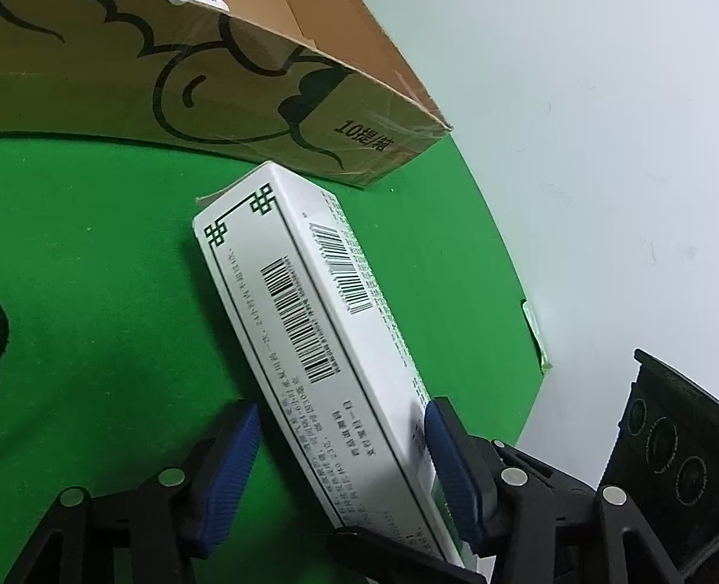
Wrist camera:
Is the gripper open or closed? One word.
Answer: Open
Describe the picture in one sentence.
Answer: A robot gripper with dark blue pads reaches around a long white box with barcodes on a green surface, with a brown cardboard box behind it.
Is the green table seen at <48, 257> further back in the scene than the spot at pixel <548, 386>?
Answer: no
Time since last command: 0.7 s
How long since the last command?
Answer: It has been 0.7 s since the last command.
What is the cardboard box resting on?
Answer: The cardboard box is resting on a green surface.
